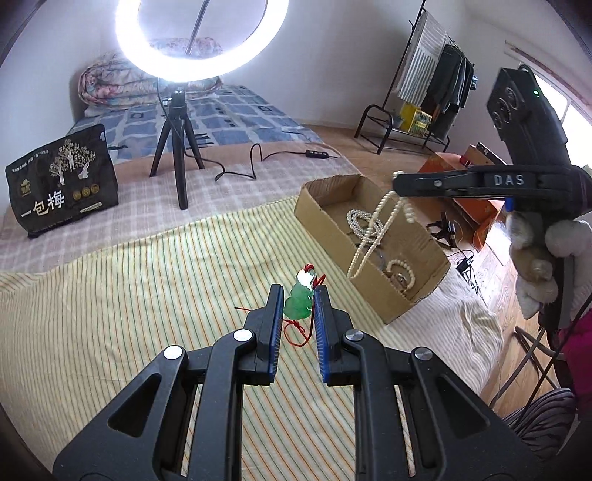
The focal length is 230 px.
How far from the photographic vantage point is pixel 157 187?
375mm

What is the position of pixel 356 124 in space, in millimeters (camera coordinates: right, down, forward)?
(618, -1134, 2121)

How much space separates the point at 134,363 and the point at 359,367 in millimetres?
245

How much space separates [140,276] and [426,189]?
33.2cm

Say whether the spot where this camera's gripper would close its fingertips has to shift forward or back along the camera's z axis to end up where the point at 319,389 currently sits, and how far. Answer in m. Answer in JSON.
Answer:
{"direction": "forward", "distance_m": 0.082}

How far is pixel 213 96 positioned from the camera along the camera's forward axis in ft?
3.139

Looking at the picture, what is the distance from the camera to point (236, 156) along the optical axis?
51.2cm

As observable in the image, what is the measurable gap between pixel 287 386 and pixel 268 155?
50.3 cm

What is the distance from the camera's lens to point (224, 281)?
28.4cm

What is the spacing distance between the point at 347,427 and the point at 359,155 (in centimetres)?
170.6

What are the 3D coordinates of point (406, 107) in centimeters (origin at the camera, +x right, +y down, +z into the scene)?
(106.9, -122.8, 178.5)

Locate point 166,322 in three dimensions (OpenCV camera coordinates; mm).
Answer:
(-152, 103, 220)

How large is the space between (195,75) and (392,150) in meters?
2.141

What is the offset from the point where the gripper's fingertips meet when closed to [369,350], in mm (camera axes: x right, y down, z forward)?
(25, 6, -61)

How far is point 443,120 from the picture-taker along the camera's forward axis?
1878 millimetres

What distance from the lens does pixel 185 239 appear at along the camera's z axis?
0.310m

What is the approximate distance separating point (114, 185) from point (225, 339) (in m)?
0.395

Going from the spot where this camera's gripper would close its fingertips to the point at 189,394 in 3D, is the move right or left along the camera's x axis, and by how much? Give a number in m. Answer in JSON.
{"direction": "left", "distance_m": 0.037}

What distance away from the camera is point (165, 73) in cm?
23.2

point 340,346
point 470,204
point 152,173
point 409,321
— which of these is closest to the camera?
point 340,346

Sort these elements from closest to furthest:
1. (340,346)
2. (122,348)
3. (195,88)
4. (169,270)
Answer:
(340,346) < (122,348) < (169,270) < (195,88)

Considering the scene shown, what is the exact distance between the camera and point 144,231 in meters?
0.299

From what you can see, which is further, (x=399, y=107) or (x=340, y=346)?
(x=399, y=107)

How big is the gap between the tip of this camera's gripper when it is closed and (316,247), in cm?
23.9

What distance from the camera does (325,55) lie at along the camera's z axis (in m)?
1.413

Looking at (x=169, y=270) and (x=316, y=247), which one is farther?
(x=316, y=247)

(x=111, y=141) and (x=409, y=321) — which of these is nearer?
(x=409, y=321)
